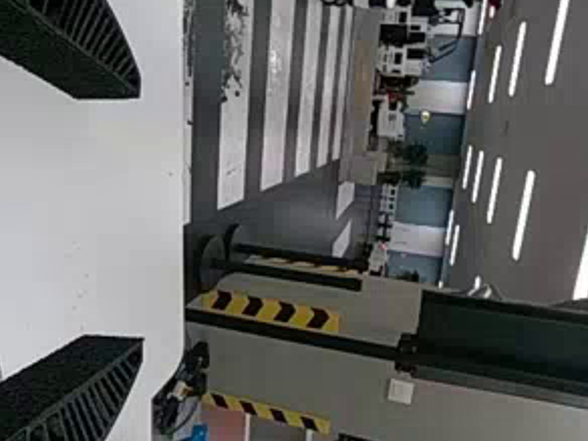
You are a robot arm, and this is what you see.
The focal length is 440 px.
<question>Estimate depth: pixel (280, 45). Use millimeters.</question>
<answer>Approximately 3232 millimeters.</answer>
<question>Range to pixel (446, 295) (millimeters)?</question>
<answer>Approximately 1559 millimeters.</answer>
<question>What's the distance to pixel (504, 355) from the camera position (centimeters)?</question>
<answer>Approximately 146.0 centimeters.</answer>
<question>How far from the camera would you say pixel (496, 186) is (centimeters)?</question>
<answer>Approximately 791.1 centimeters.</answer>
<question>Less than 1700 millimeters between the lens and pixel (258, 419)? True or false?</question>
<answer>False.</answer>
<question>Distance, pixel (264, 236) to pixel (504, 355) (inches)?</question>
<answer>Approximately 90.4 inches.</answer>
